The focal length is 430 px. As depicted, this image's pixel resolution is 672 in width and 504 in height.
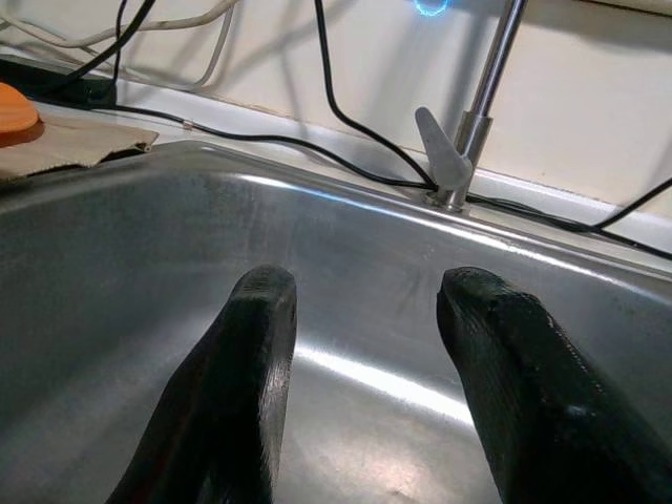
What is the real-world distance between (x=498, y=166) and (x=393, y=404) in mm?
267

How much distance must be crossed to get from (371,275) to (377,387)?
0.112 m

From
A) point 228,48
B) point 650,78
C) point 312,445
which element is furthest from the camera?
point 228,48

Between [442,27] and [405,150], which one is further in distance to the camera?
[405,150]

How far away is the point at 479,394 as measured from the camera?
0.080m

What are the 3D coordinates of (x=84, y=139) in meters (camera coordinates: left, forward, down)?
(0.196, 0.326, -0.082)

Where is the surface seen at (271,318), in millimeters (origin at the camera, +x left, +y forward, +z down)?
(11, 73, 13)

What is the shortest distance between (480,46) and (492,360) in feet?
1.357

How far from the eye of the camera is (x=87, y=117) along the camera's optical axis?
0.440 meters

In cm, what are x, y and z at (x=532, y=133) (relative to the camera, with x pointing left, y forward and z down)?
(-20.1, 42.1, -11.2)

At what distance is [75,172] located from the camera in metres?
0.280

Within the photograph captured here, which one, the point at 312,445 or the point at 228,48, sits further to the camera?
the point at 228,48

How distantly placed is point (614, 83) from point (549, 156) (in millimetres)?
83

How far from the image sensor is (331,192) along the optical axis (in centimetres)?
38.3

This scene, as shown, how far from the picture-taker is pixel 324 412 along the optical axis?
374 mm

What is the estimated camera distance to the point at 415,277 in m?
0.383

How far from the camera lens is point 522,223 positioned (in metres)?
0.416

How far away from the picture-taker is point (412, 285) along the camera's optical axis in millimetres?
385

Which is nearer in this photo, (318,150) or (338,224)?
(338,224)

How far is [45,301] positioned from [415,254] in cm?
28.2

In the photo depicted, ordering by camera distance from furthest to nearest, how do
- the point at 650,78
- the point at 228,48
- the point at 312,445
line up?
the point at 228,48 → the point at 650,78 → the point at 312,445

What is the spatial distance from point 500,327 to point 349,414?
13.32 inches

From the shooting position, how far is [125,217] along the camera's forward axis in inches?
12.40
